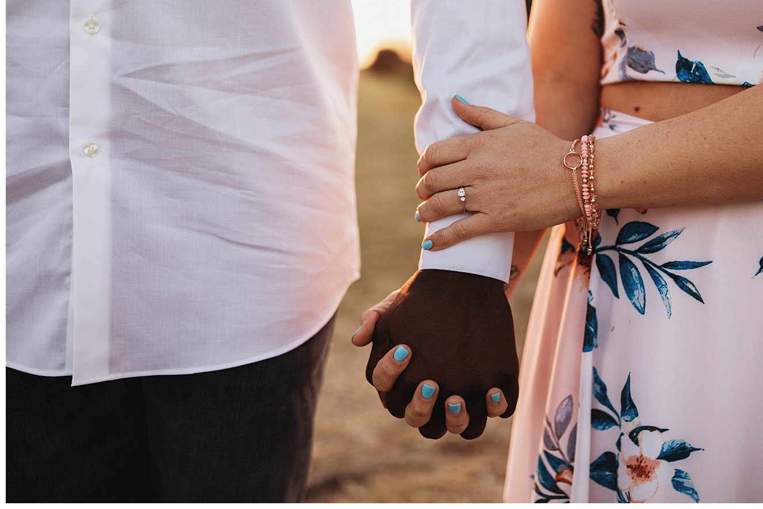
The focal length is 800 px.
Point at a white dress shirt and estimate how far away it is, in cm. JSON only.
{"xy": [216, 118], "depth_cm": 65.5}
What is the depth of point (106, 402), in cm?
69.2
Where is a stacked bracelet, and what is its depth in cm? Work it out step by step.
Location: (585, 187)
Opposite edges: (583, 136), (591, 253)
Size in pixels = √((591 − 583)² + (253 − 136)²) = 117 px
True size ≈ 9.4 cm
Depth = focal length × true size / size in pixels = 800 × 9.4 / 117 = 64.3 cm
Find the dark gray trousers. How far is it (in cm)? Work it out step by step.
Location: (167, 433)
Opposite edges: (7, 450), (311, 419)
Size in pixels = √((311 − 7)² + (450 − 419)²) = 306 px
True size ≈ 26.7 cm
Depth = focal length × true size / size in pixels = 800 × 26.7 / 306 = 69.8 cm
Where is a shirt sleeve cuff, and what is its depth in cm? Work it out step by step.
Location: (472, 253)
Opposite edges: (423, 251), (511, 257)
Size in pixels = √((511 − 423)² + (257 − 251)²) = 88 px
True size ≈ 7.2 cm
Depth = focal length × true size / size in pixels = 800 × 7.2 / 88 = 65.5 cm
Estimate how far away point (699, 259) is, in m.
0.65
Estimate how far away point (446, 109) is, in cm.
66.9
